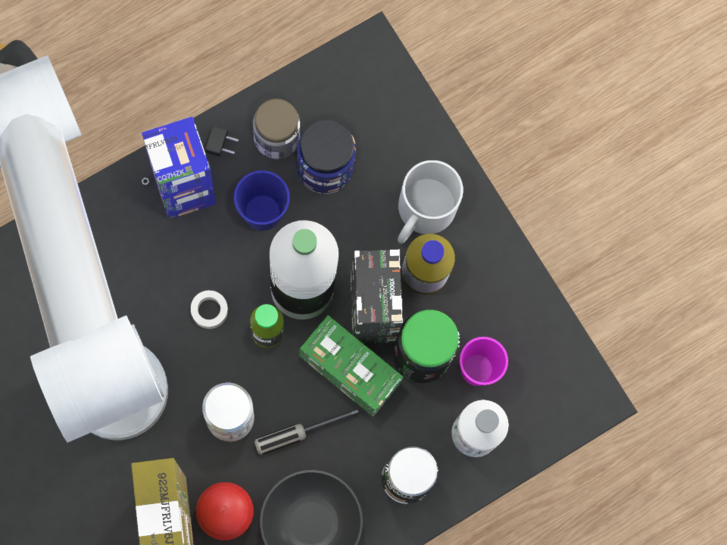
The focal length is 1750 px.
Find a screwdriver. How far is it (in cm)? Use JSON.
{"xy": [293, 434], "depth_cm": 239.9}
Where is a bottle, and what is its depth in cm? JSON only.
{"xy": [479, 428], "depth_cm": 228.2}
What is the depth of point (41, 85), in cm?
206.1
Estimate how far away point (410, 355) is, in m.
2.301
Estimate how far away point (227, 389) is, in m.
2.307
